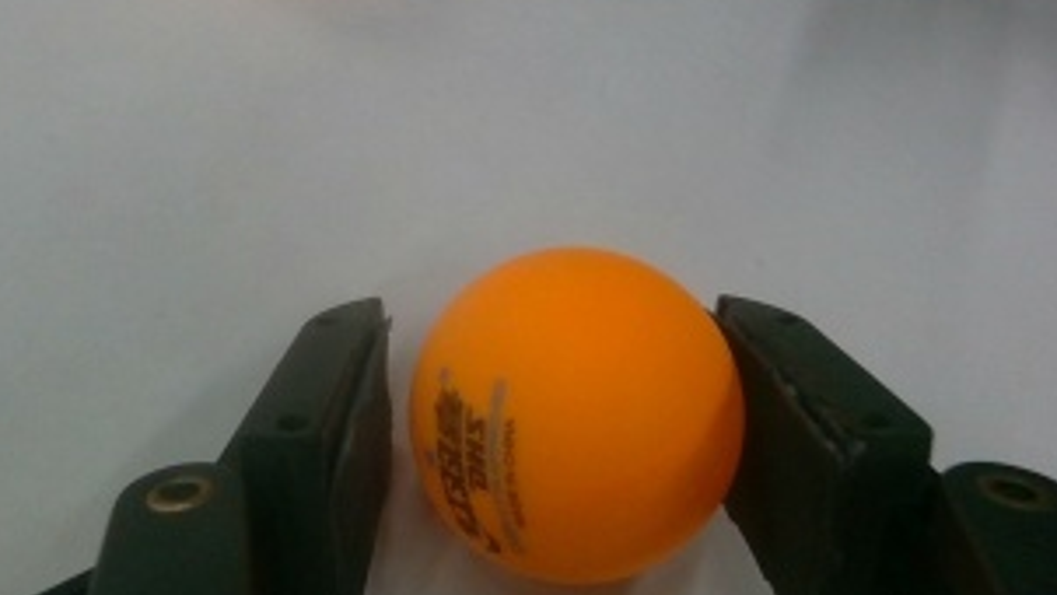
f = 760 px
The physical width of the ball at pixel 575,397 comes out to 3.2 cm.
